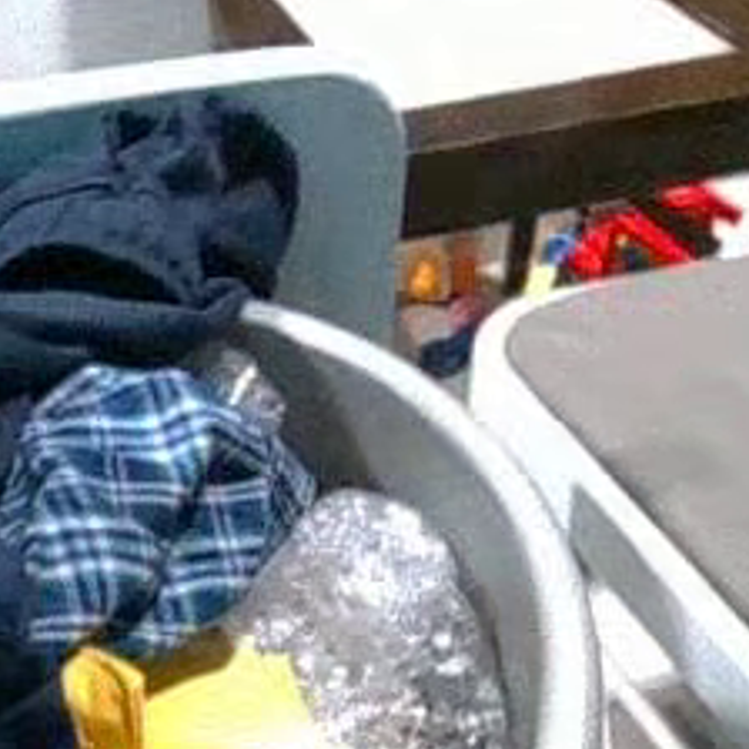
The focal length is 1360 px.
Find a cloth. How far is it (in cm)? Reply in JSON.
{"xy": [145, 506], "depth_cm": 33.8}
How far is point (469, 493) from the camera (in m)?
0.416
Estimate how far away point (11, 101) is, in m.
0.490
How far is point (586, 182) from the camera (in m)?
0.949
